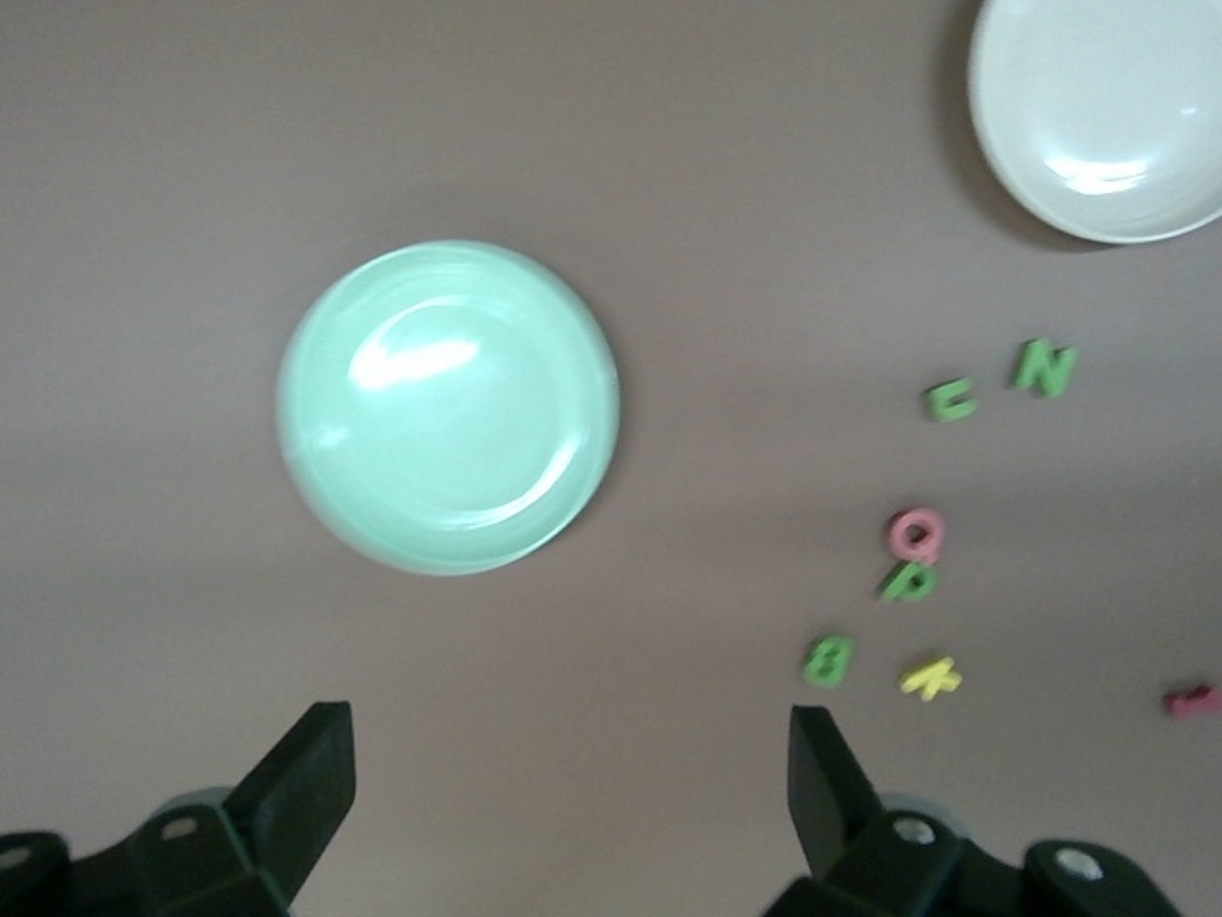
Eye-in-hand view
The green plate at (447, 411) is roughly 210 mm across.
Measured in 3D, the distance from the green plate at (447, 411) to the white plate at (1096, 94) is 446 mm.
